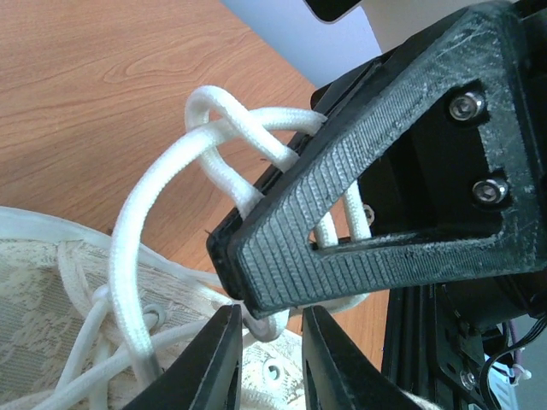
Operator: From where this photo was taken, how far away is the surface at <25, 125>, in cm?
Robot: The depth is 21 centimetres.
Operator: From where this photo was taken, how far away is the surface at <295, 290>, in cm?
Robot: The depth is 7 centimetres.
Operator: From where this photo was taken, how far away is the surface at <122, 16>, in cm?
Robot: The depth is 34 centimetres.
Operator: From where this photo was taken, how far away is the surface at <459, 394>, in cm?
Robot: The depth is 29 centimetres.
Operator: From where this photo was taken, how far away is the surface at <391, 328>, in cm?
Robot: The depth is 30 centimetres.
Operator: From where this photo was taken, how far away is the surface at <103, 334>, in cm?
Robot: The depth is 15 centimetres.
